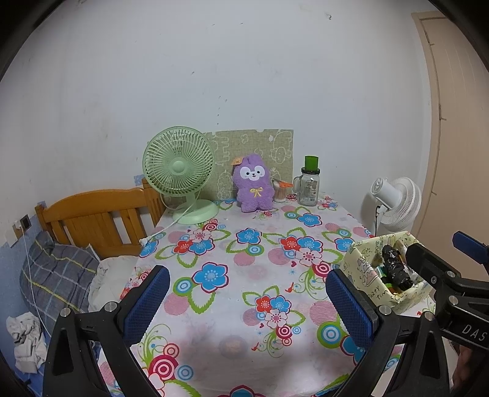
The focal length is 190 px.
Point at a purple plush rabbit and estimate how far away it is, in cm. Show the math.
Position in the image: (250, 175)
Edge pixels: (237, 187), (269, 179)
Span in the image = sqrt((269 - 237)^2 + (187 - 179)^2) = 33 px
Actual span: about 12.4 cm
Distance = focal length * actual span / span in the image = 190 * 12.4 / 33 = 71.4 cm
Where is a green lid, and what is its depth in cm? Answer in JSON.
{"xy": [309, 160], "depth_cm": 64.3}
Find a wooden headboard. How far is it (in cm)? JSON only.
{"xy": [85, 214], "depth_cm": 69.2}
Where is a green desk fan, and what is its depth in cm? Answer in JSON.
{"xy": [179, 159], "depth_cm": 48.7}
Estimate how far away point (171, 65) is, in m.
0.524
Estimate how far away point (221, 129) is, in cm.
68.0
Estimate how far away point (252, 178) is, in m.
0.674
